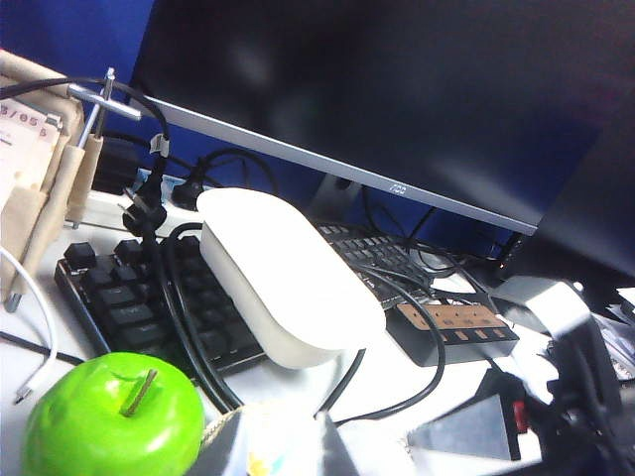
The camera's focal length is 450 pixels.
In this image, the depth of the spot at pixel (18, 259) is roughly 12 in.
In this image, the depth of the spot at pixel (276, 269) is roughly 15 in.
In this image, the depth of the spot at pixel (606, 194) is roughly 29 in.
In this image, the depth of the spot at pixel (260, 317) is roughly 13 in.
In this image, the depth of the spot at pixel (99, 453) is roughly 7 in.
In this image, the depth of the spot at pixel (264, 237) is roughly 15 in.
